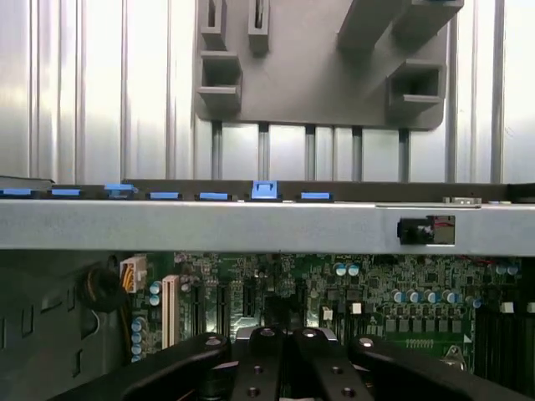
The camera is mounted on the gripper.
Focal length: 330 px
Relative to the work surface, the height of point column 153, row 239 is 17.0 centimetres.
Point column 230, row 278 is 2.0 centimetres above the work surface.
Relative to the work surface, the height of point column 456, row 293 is 2.6 centimetres.
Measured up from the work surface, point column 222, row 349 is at 18.5 centimetres.
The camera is 28.1 centimetres above the work surface.
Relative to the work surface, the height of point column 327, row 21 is 0.0 centimetres.
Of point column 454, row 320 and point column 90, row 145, point column 454, row 320 is higher.
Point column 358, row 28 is 3.4 centimetres above the work surface.
